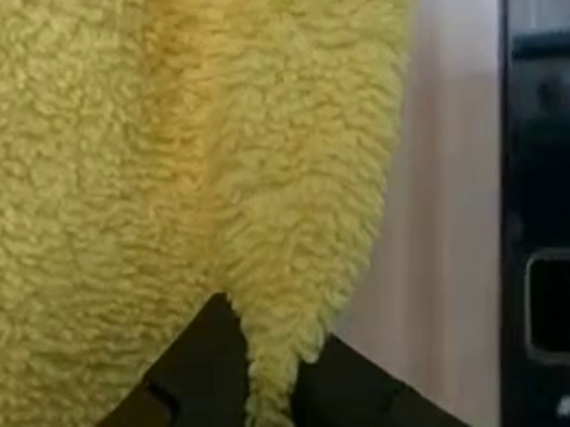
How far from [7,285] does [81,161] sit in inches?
0.84

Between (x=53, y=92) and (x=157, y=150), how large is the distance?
0.02m

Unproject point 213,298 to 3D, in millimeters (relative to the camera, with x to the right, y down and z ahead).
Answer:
(-11, 13, 105)

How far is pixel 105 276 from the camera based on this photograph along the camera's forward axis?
0.10m

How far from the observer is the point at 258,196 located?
0.334 feet

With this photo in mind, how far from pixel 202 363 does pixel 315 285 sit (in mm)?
19

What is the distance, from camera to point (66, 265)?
0.327ft

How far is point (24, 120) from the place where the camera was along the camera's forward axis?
98 millimetres

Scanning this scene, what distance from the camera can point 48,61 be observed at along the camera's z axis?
10.2 cm

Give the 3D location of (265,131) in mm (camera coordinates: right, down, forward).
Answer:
(-3, -12, 104)

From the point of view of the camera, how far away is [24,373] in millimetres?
95

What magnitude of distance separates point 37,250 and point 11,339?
0.01 meters

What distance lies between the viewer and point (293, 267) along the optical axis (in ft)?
0.31

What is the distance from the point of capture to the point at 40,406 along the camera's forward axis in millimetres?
96

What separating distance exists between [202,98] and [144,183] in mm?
16

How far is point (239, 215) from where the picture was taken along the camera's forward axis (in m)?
0.10

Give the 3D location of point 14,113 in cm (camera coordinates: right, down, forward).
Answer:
(-3.9, -1.4, 9.7)

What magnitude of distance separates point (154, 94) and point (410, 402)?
64 millimetres
